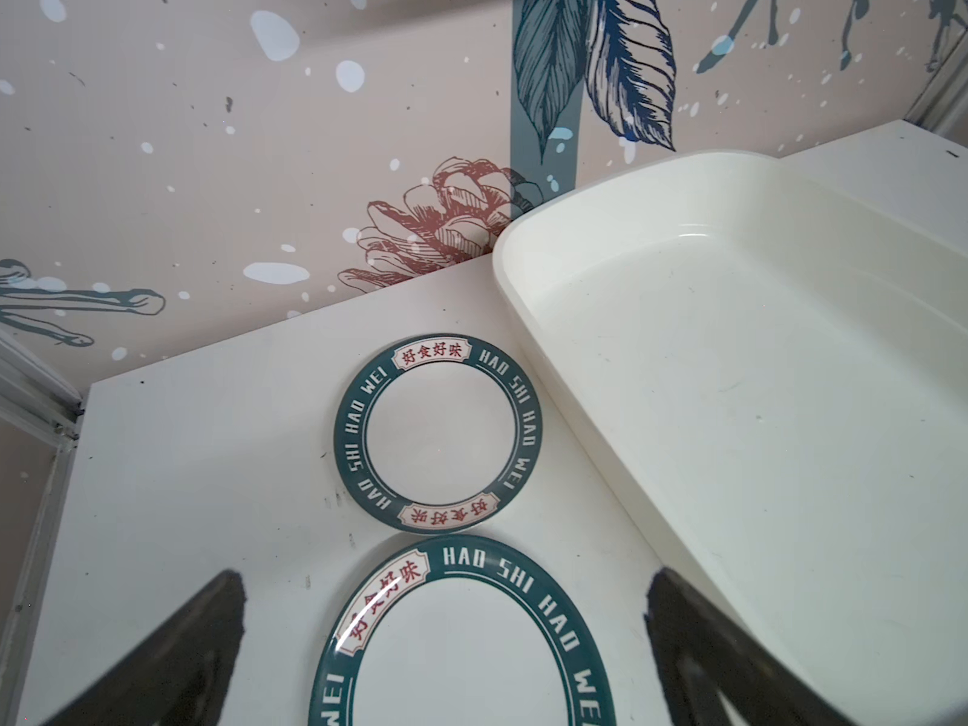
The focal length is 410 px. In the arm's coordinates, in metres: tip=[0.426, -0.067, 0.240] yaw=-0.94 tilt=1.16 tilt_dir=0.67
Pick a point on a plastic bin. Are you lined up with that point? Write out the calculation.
Plastic bin: pixel (746, 409)
Spot straight below the gripper: (472, 669)
Gap right in the image ≈ 0.240 m
Gap up in the image ≈ 0.161 m
Image right, in the arm's axes = (cos(yaw), sin(yaw)) = (cos(-0.94), sin(-0.94)) = (0.590, -0.808)
Image up, in the arm's axes = (-sin(yaw), cos(yaw)) = (0.808, 0.590)
Move = gap right * image right + gap up * image up = 0.240 * (0.590, -0.808) + 0.161 * (0.808, 0.590) = (0.272, -0.099) m
New position = tip + move = (0.426, -0.067) + (0.272, -0.099) = (0.698, -0.166) m
Distance to move = sqrt(0.272^2 + (-0.099)^2) = 0.289 m
Lined up (within 0.02 m)? 0.289 >= 0.02, so no
